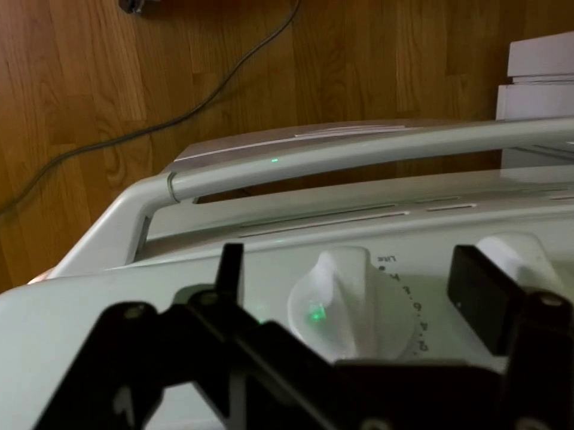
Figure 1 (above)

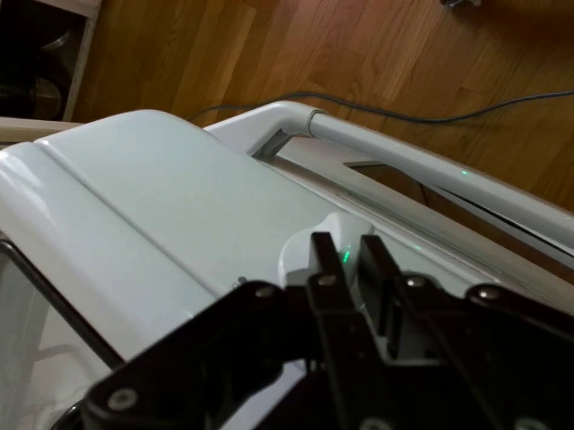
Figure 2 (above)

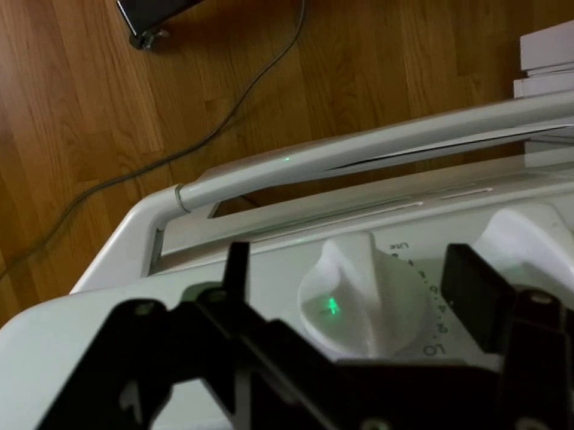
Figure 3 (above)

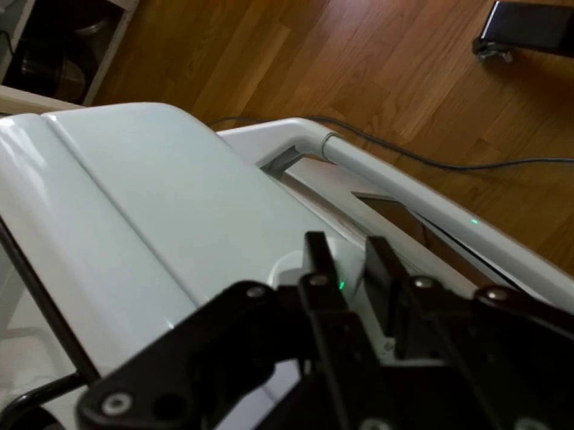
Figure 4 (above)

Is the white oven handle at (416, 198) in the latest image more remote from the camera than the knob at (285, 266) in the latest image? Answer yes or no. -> yes
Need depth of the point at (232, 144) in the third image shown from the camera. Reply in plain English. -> I'd say 40.6in.
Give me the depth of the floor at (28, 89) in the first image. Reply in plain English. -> It's about 38.3in away.
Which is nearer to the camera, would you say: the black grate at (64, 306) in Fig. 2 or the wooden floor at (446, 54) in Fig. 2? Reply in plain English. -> The black grate is closer.
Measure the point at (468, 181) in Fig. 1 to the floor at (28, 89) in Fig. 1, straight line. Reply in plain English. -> That's roughly 39.1in.
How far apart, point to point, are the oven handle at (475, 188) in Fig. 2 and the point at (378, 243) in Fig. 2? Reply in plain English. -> 4.6in
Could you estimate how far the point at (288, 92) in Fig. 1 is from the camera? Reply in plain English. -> Depth: 39.7in.
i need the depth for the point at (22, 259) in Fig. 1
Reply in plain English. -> 42.5in.
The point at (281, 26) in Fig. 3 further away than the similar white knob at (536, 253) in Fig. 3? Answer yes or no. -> yes
